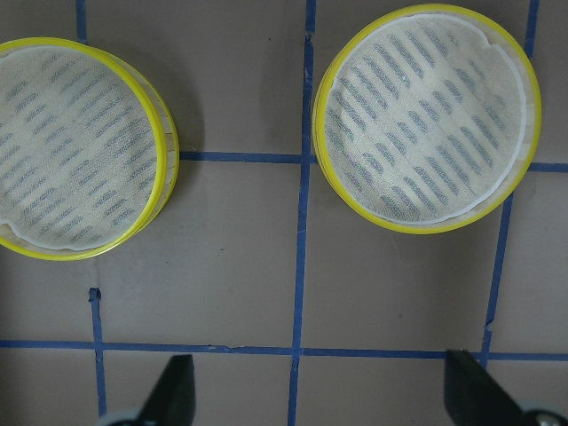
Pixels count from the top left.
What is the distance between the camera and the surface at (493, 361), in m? about 0.521 m
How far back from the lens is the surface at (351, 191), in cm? about 44.9 cm
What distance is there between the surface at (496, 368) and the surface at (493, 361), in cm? about 1.2 cm
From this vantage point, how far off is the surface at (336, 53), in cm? about 44.7 cm
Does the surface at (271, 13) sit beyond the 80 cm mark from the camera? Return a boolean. false
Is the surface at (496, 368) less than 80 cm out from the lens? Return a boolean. true
